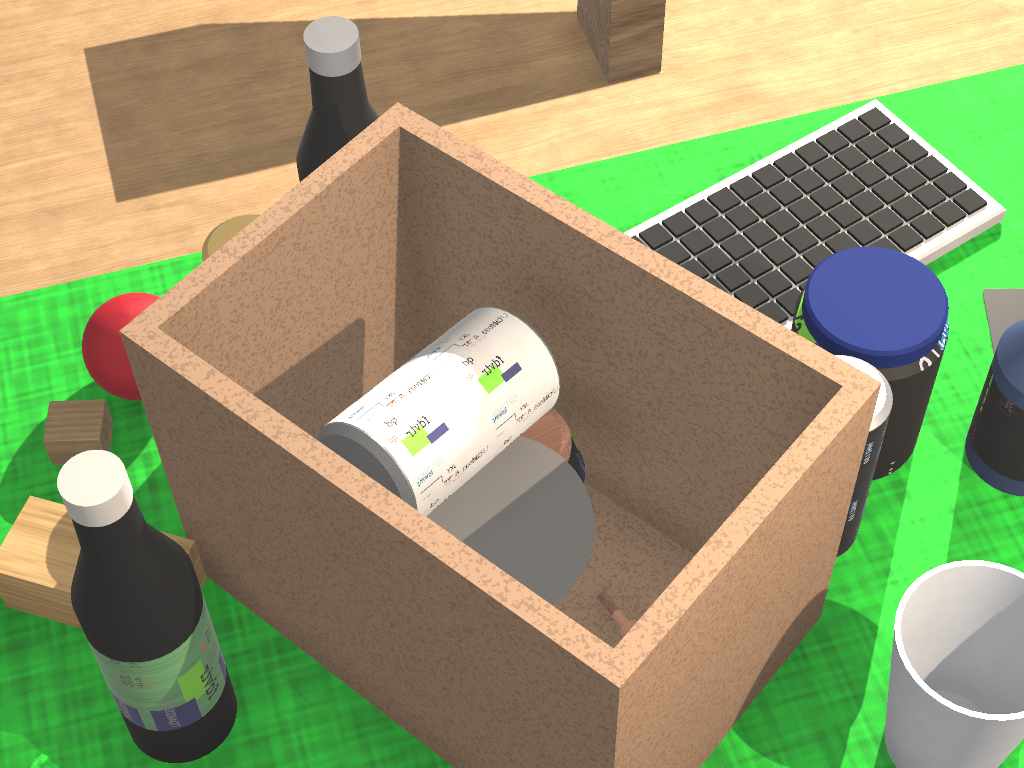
**Question:** I need to know: is the can located at [449, 408] nearer the camera than the bolt located at [616, 613] is? Return a boolean.
**Answer:** True

**Question:** In this picture, how far from the camera is the block located at [76, 428]?
**Answer:** Around 101.2 cm.

**Question:** Estimate the camera's range to the bottle located at [145, 617].
**Answer:** Around 79.3 cm.

